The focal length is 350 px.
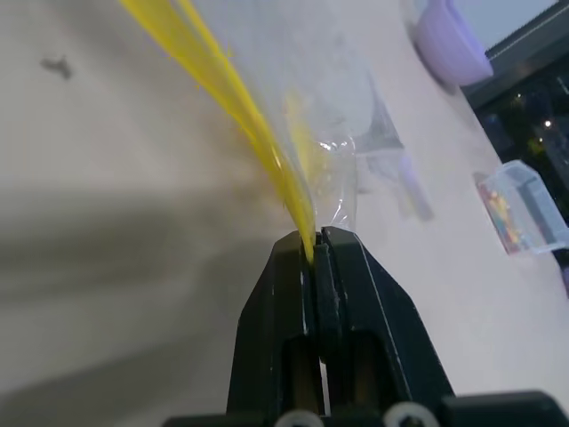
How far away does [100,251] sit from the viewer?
0.302 feet

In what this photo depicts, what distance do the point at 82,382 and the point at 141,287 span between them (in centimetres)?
2.5

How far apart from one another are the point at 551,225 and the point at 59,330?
49.9 cm

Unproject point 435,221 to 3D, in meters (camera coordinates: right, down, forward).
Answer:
(0.119, 0.007, 0.270)

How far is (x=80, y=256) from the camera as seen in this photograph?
0.089 meters

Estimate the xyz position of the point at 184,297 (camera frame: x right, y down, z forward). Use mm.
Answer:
(-28, 25, 102)

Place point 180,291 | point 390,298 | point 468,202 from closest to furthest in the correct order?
1. point 390,298
2. point 180,291
3. point 468,202

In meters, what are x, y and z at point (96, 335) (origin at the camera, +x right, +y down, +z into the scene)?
(-0.045, 0.030, 0.084)

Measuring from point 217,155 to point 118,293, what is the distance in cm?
6.5

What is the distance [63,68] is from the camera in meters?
0.105

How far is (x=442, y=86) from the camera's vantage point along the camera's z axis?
484mm

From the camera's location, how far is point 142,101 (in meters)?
0.121

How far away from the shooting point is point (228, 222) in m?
0.126

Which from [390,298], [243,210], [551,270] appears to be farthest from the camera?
[551,270]

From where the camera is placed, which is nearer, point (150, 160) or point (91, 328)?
point (91, 328)

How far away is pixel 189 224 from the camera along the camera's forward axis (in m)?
0.114

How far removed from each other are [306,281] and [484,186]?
420 mm

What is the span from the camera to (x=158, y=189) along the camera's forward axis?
4.39 inches

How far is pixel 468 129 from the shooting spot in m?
0.504

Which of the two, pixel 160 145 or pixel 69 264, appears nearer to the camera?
pixel 69 264

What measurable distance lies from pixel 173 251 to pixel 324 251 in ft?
0.168

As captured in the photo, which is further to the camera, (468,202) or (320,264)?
(468,202)

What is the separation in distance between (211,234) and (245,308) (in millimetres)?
51
